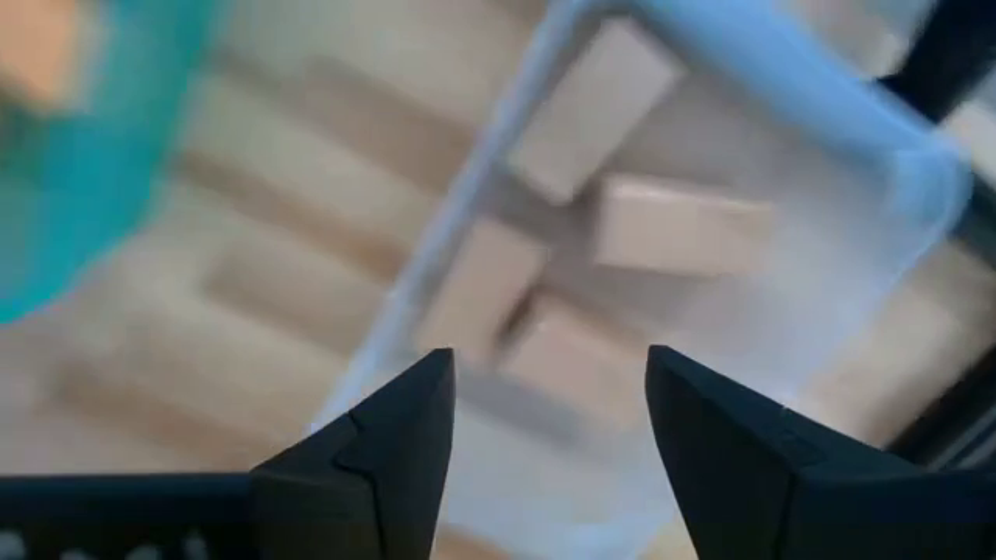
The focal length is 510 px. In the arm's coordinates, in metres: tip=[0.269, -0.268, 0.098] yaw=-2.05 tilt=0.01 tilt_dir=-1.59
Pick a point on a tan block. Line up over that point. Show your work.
Tan block: pixel (500, 259)
Going straight down, the gripper lands at: (532, 244)
Error right in the image ≈ -0.013 m
Error up in the image ≈ -0.006 m
Image right, in the arm's axes = (cos(yaw), sin(yaw)) = (cos(-2.05), sin(-2.05)) = (-0.461, -0.887)
Image up, in the arm's axes = (-sin(yaw), cos(yaw)) = (0.887, -0.461)
Move = error right × image right + error up × image up = -0.013 × (-0.461, -0.887) + (-0.006) × (0.887, -0.461) = (0.001, 0.014) m
New position = tip + move = (0.269, -0.268) + (0.001, 0.014) = (0.270, -0.254) m
Length of the move = √(0.001² + 0.014²) = 0.014 m
Lined up already (within 0.02 m)? 0.014 < 0.02, so yes
